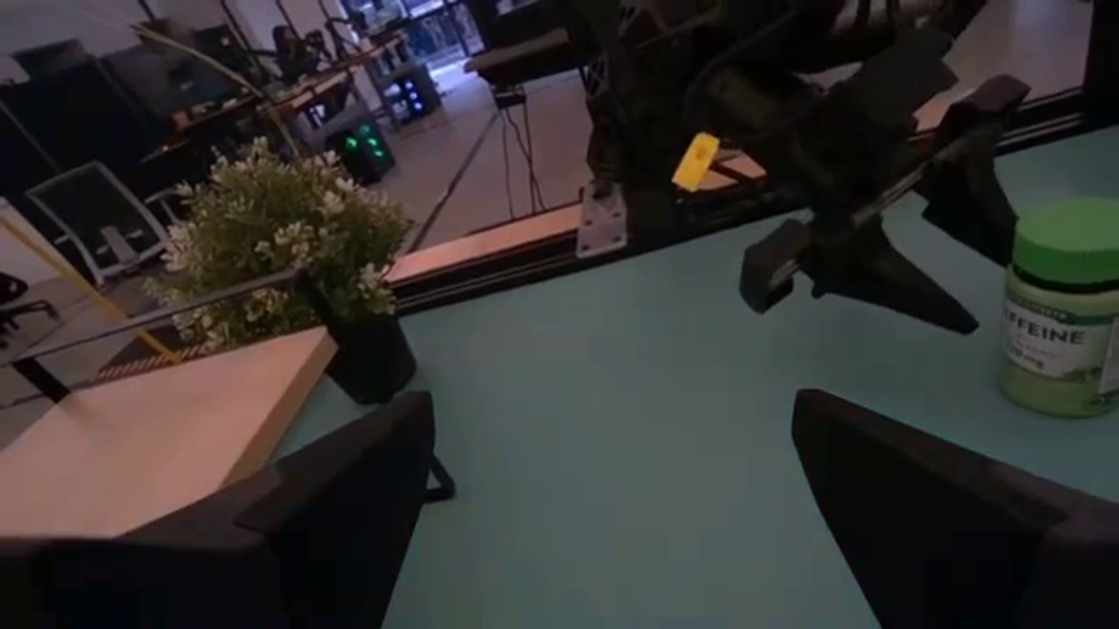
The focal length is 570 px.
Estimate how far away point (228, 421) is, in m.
0.25
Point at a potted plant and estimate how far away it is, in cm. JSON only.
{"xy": [285, 217], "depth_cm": 38.1}
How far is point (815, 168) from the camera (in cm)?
30.5
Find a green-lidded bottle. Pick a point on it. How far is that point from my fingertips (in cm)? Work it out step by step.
Where the fingertips would meet: at (616, 418), depth ~ 11.0 cm
Green-lidded bottle: at (1062, 278), depth ~ 23.3 cm
Ahead = object depth - fingertip depth = 23.3 - 11.0 = 12.3 cm
Right of the fingertips ~ 19.7 cm
Down from the fingertips ~ -3.6 cm
Straight-line distance = sqrt(ahead**2 + right**2 + down**2) = sqrt(12.3**2 + 19.7**2 + (-3.6)**2) = 23.5 cm
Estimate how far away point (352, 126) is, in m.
4.25
